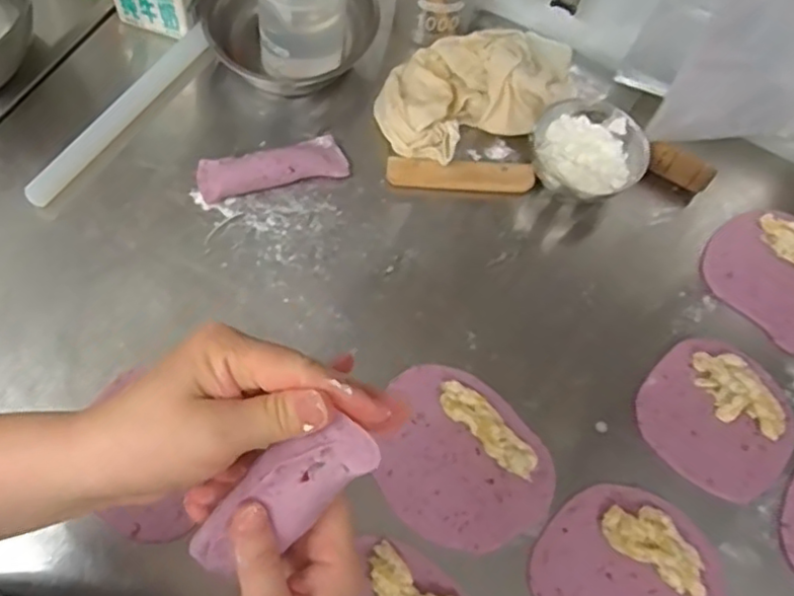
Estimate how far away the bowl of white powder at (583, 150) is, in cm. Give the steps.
Edge pixels: (532, 150), (650, 150)
Real span: about 12.1 cm
Span in the image = 650 - 532 = 118 px
Focal length: about 670 px
Depth = focal length * real span / span in the image = 670 * 12.1 / 118 = 68.7 cm
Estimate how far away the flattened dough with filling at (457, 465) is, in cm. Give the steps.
Edge pixels: (465, 372), (465, 552)
Real span: about 15.8 cm
Span in the image = 552 - 372 = 180 px
Depth = focal length * real span / span in the image = 670 * 15.8 / 180 = 58.8 cm
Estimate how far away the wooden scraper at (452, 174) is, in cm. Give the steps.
Edge pixels: (385, 173), (535, 181)
Real span: about 15.8 cm
Span in the image = sqrt((535 - 385)^2 + (181 - 173)^2) = 150 px
Depth = focal length * real span / span in the image = 670 * 15.8 / 150 = 70.6 cm
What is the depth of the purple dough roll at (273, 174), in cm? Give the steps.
Edge pixels: (196, 186), (345, 156)
Real span: about 16.0 cm
Span in the image = sqrt((345 - 196)^2 + (186 - 156)^2) = 152 px
Depth = focal length * real span / span in the image = 670 * 16.0 / 152 = 70.5 cm
